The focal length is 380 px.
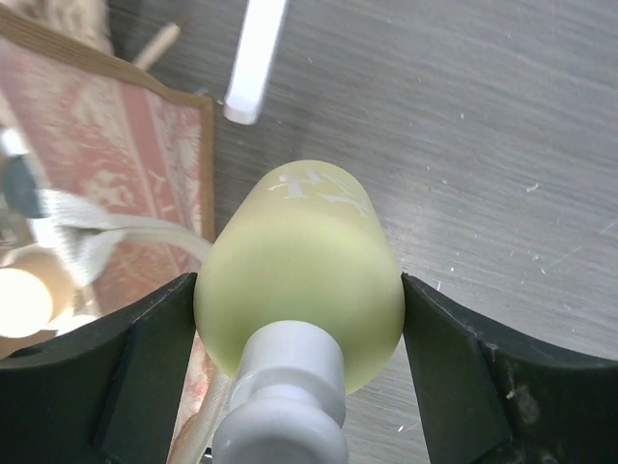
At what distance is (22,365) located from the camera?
0.198ft

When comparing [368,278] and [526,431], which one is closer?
[526,431]

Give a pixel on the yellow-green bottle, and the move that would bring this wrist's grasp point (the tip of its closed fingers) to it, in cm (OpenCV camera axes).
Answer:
(299,261), offset (0.1, -1.0, -3.5)

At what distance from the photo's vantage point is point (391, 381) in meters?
0.42

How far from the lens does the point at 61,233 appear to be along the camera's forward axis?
0.14 meters

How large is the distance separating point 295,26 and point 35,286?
11.82 inches

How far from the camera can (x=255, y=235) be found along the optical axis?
119mm

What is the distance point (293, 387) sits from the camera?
0.09 m

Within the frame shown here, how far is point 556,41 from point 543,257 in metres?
0.21

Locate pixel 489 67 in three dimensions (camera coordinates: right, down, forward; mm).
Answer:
(175, -159, 354)

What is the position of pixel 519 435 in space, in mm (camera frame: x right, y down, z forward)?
(38, 35, 66)

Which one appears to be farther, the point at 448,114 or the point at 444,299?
the point at 448,114

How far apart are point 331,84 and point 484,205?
19.3cm

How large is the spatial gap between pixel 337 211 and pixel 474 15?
0.32 meters

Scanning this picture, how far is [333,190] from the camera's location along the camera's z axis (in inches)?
6.04

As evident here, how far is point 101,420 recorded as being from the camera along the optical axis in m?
0.08

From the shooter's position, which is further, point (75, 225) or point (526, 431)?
point (75, 225)

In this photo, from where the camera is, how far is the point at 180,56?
356 mm
